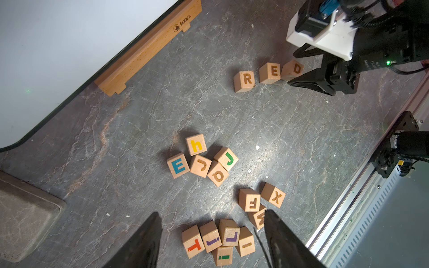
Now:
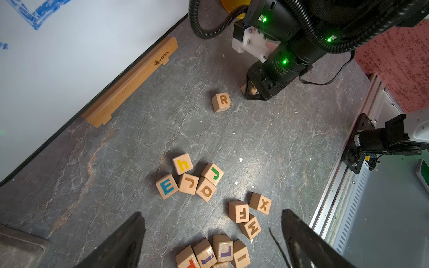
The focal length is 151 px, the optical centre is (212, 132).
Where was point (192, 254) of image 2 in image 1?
[197, 234]
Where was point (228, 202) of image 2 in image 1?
[239, 188]
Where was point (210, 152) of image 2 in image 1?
[225, 135]
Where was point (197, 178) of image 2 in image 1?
[210, 161]
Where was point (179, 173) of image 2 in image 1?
[191, 153]
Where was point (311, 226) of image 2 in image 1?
[321, 225]
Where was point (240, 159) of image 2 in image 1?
[257, 147]
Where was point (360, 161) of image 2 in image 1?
[392, 165]
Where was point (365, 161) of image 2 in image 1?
[398, 165]
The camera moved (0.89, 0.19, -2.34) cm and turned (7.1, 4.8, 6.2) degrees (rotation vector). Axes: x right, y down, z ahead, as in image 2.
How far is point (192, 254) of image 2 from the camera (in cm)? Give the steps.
In image 1: (197, 234)
Lens distortion: small, but non-square pixels can throw off triangulation
Estimated depth ≈ 25.1 cm
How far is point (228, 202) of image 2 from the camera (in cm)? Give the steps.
In image 1: (239, 188)
Lens distortion: small, but non-square pixels can throw off triangulation
Estimated depth ≈ 31.6 cm
